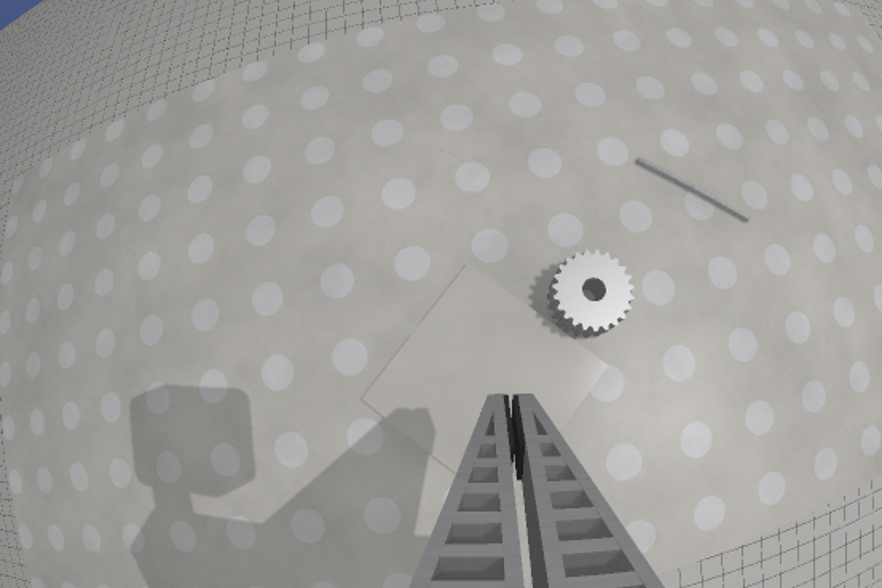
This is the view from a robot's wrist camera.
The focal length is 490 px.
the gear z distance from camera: 19.7 centimeters
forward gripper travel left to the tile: 7.3 centimeters
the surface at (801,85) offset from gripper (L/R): 19.9 centimeters to the right
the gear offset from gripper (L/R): 4.4 centimeters to the right
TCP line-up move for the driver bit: 9.9 centimeters to the right and 4.6 centimeters up
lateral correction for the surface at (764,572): right
